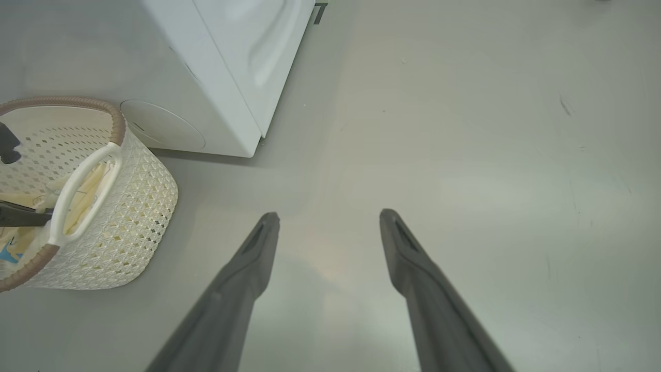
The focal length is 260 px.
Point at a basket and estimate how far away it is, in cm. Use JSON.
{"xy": [95, 259], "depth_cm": 27.3}
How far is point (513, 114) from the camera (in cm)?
41.1
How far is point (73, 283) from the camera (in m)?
0.26
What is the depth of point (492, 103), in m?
0.42
